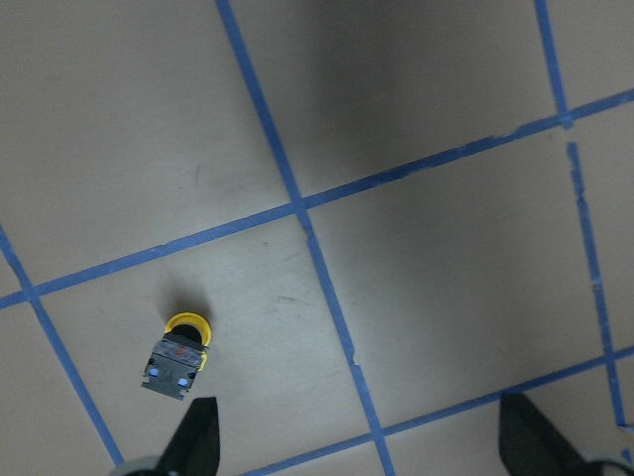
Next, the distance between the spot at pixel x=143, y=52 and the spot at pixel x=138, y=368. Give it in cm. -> 26.9
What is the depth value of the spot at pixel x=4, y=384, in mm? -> 408
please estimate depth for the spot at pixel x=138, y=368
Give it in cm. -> 41.5
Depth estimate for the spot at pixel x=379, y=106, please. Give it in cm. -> 37.7
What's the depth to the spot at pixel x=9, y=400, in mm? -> 412
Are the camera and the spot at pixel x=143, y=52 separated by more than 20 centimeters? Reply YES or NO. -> YES
